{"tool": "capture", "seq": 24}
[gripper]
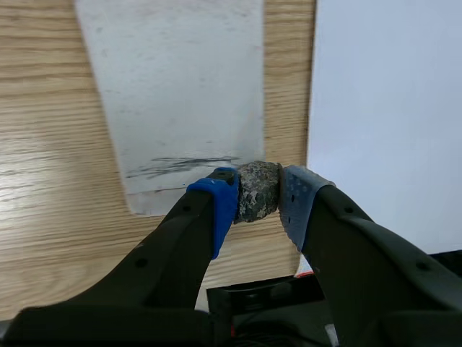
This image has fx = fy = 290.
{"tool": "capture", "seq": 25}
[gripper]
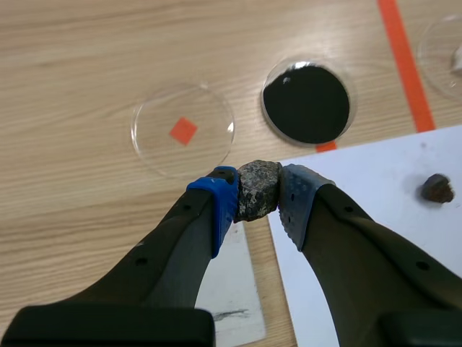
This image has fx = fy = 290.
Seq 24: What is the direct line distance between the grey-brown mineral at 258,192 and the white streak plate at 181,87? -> 6.3 centimeters
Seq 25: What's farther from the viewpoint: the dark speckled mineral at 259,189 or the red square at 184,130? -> The red square
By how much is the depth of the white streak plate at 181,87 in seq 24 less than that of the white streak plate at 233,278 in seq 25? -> 12.1 centimeters
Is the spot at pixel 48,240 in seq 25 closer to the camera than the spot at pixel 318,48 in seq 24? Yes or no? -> No
